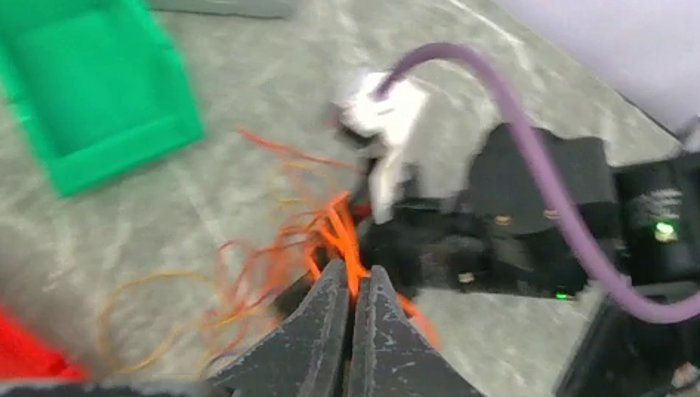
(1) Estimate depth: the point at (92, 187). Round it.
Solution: Approximately 49 cm.
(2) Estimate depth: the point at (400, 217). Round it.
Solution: Approximately 37 cm.
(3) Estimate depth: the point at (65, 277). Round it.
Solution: Approximately 48 cm.
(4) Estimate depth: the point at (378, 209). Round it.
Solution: Approximately 36 cm.
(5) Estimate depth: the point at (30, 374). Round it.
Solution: Approximately 45 cm.
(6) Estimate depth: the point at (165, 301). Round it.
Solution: Approximately 49 cm.
